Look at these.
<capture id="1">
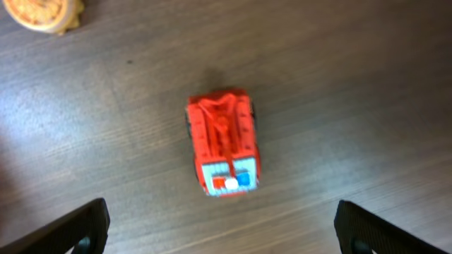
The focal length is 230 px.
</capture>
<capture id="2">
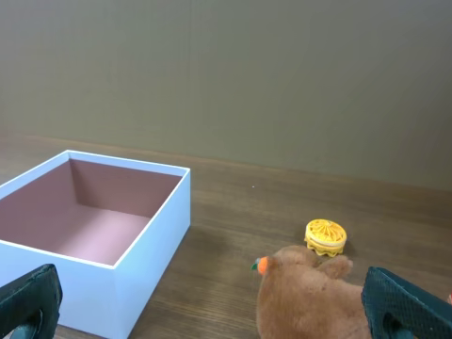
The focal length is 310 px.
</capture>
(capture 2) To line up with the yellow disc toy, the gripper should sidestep right.
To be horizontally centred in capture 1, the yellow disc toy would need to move right.
